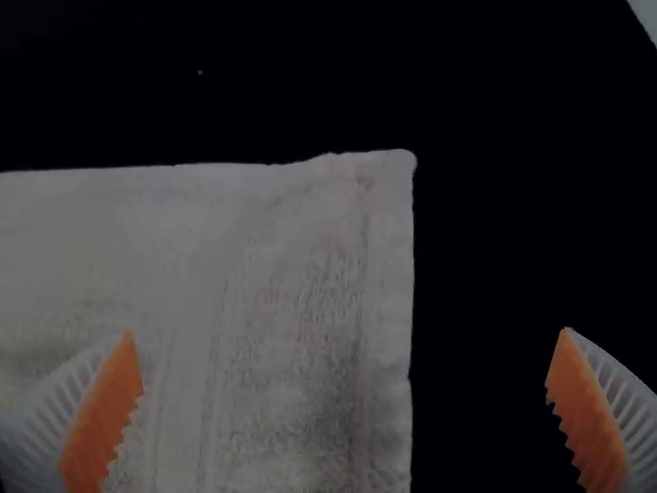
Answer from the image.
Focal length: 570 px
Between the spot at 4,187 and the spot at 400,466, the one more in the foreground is the spot at 400,466.
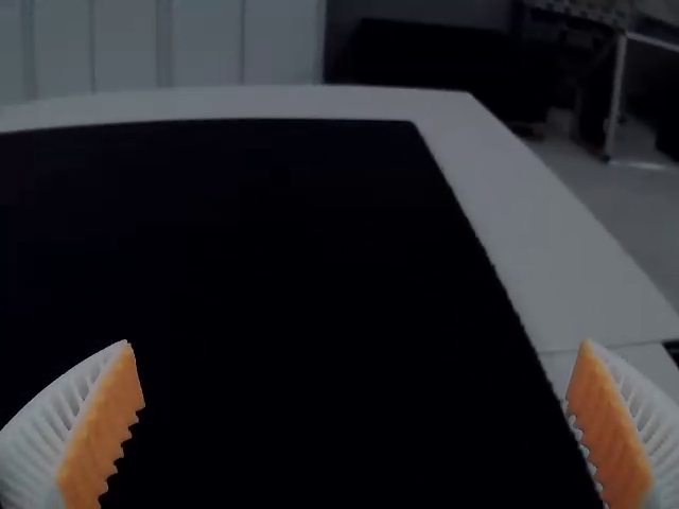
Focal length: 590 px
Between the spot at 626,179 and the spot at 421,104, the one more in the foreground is the spot at 421,104.
